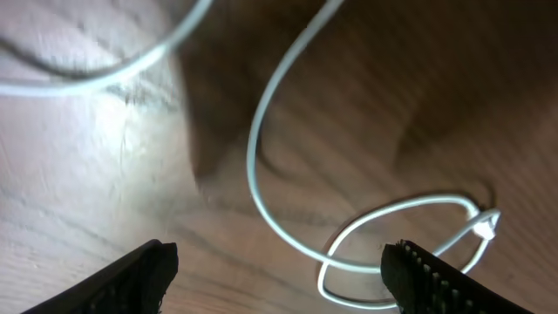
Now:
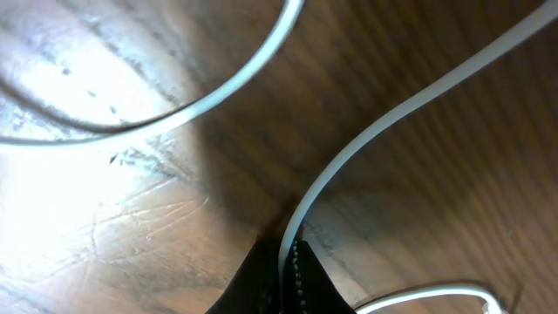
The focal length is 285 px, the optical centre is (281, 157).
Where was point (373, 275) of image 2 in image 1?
[358, 190]
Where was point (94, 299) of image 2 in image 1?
[130, 224]
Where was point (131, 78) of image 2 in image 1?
[131, 28]
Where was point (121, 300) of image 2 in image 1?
[151, 224]
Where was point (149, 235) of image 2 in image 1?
[164, 165]
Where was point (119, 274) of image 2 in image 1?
[146, 201]
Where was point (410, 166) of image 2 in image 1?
[372, 84]
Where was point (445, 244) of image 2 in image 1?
[418, 157]
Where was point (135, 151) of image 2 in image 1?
[143, 91]
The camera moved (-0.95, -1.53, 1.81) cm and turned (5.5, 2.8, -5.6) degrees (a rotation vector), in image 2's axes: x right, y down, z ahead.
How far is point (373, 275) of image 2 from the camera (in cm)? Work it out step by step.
Same point in image 1: (358, 190)
Lens distortion: small
Without the rotation = (358, 190) rotated by (-5.5, -2.8, 5.6) degrees = (339, 224)
Shift in y = 224 - 275 = -51 px
Pixels from centre = 224 - 157 = 67 px
Depth = (focal length * move down - pixels from centre * move ahead) / shift = (285 * (-1.53) - 67 * 1.81) / (-51) = (-436.05 - 121.27) / (-51) = -557.32 / (-51) = 10.9 cm
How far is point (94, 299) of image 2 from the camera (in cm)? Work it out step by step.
Same point in image 1: (130, 224)
Lens distortion: small
Without the rotation = (130, 224) rotated by (-5.5, -2.8, 5.6) degrees = (100, 239)
Shift in y = 239 - 299 = -60 px
Pixels from centre = 239 - 157 = 82 px
Depth = (focal length * move down - pixels from centre * move ahead) / shift = (285 * (-1.53) - 82 * 1.81) / (-60) = (-436.05 - 148.42) / (-60) = -584.47 / (-60) = 9.7 cm
